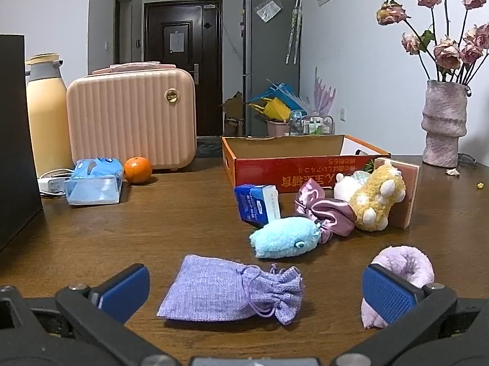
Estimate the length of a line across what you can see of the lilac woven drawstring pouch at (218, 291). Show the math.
Actual span ≈ 12.8 cm
Edge pixels: (170, 286), (302, 300)
Span in the image = sqrt((302 - 170)^2 + (300 - 286)^2) = 133 px
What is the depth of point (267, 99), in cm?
309.2
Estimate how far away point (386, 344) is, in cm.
6.6
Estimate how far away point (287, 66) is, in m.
3.251
